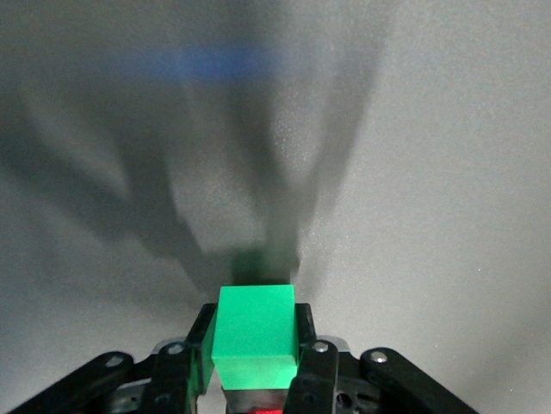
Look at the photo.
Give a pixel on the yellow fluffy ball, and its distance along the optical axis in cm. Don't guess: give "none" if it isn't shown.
none
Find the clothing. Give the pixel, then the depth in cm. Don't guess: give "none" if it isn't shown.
none
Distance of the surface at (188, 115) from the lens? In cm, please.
roughly 11.1 centimetres
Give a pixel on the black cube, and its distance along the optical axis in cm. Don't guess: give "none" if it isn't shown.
none
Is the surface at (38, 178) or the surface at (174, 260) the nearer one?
the surface at (38, 178)
